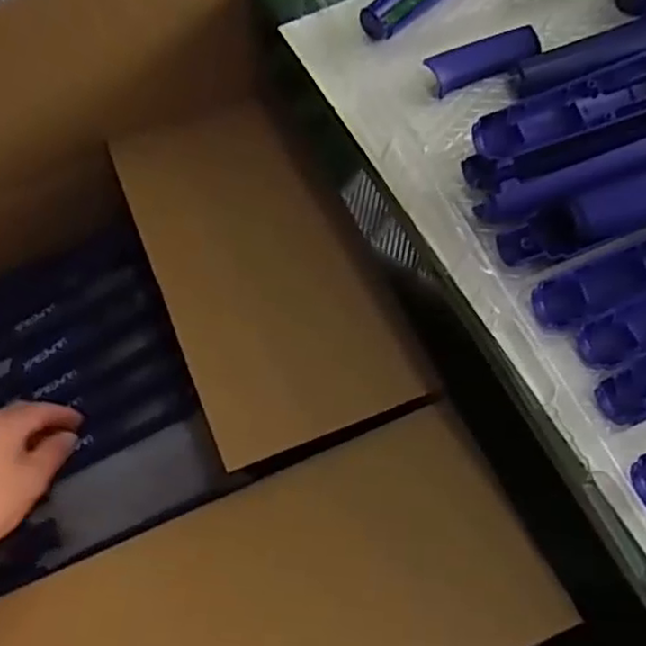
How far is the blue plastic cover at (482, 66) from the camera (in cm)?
50.9
